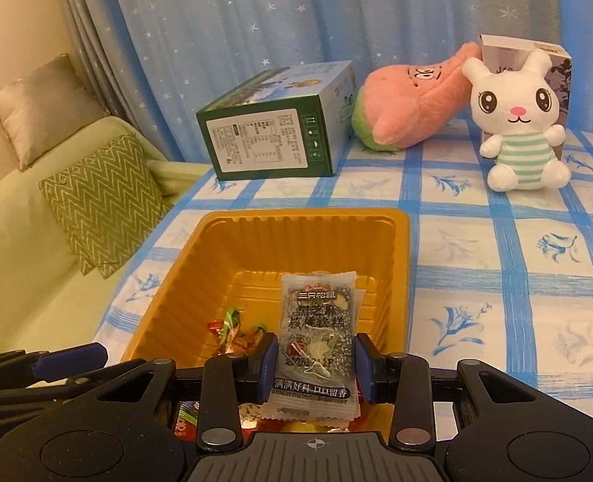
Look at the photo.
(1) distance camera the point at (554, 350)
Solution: 21.0 cm
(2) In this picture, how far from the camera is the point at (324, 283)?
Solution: 16.0 cm
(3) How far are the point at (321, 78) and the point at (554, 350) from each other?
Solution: 47.5 cm
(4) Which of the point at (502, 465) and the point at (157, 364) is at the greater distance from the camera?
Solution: the point at (157, 364)
